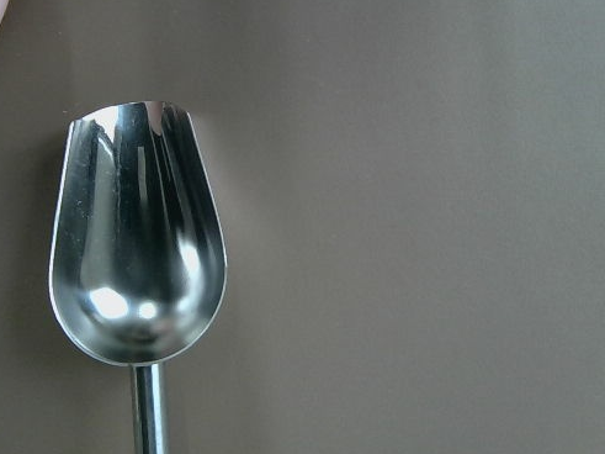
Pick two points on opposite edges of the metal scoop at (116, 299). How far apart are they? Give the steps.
Physical size: about 9.3 cm
Edges: (52, 299), (221, 299)
Size in the image = 221 - 52 = 169 px
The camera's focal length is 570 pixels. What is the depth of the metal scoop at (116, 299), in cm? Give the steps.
Distance = focal length * physical size / size in the image = 570 * 9.3 / 169 = 31.4 cm
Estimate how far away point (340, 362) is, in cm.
33.5
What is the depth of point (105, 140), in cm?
33.0
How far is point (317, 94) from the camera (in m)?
0.331
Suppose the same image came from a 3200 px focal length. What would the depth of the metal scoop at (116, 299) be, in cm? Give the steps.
Distance = focal length * physical size / size in the image = 3200 * 9.3 / 169 = 176.1 cm
